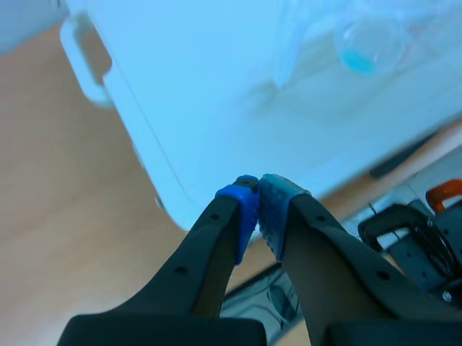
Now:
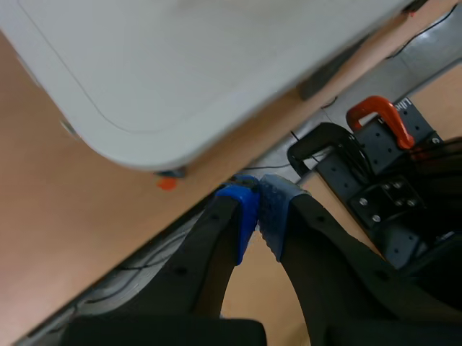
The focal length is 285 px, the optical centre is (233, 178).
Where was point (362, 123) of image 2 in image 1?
[445, 205]
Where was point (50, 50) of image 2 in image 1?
[158, 141]
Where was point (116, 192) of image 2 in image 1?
hidden
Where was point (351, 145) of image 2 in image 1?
[429, 231]
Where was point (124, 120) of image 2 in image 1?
[205, 200]
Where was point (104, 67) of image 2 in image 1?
[195, 156]
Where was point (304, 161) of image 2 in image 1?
[378, 238]
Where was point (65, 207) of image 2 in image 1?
[145, 258]
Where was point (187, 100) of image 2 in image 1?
hidden
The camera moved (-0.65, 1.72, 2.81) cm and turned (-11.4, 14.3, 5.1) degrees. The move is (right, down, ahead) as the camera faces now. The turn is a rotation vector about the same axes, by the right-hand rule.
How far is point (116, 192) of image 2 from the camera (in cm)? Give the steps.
Same point in image 1: hidden, so can't triangulate
Depth by eye ~ 41.5 cm
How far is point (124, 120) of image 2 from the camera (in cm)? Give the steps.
Same point in image 1: (205, 200)
Lens distortion: small
Corrected for the turn = (205, 200) rotated by (11.4, -14.3, -5.1) degrees = (129, 148)
Parallax in y = 148 - 120 = 28 px
Pixels from centre = 148 - 178 = -30 px
Depth = (focal length * move down - pixels from centre * move ahead) / parallax = (285 * 1.72 - (-30) * 2.81) / 28 = (490.2 - (-84.3)) / 28 = 574.5 / 28 = 20.5 cm
